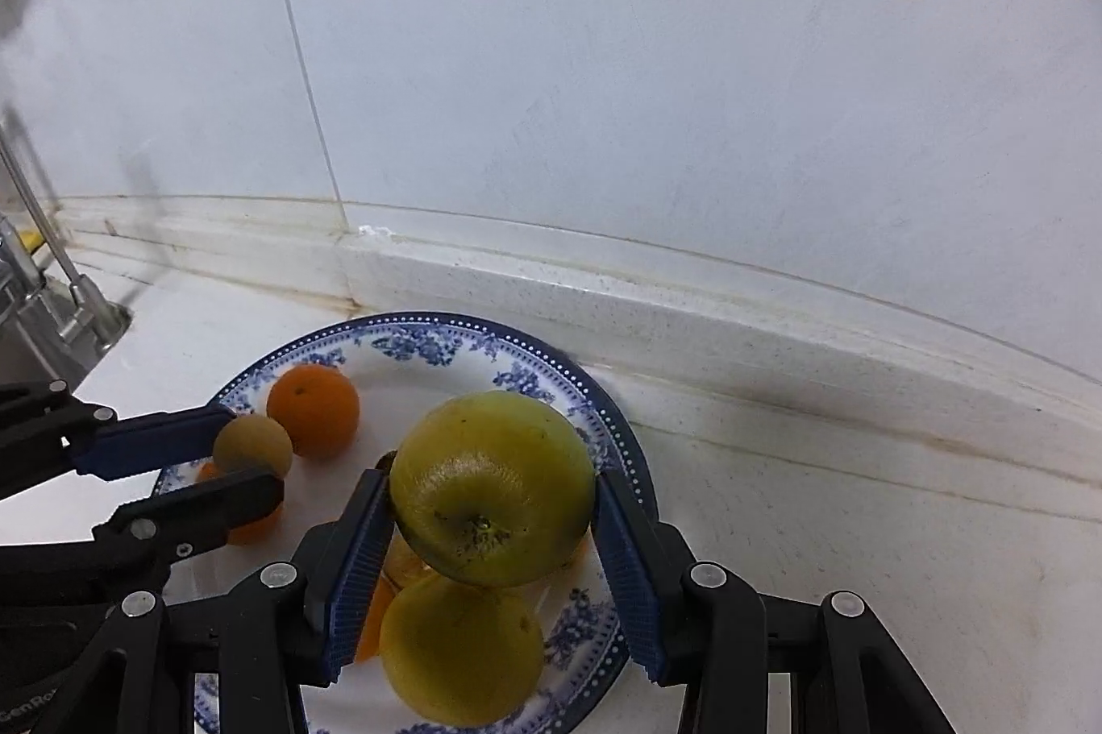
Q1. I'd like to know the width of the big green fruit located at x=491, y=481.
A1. approx. 0.046 m

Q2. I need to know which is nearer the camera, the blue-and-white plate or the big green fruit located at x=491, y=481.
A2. the big green fruit

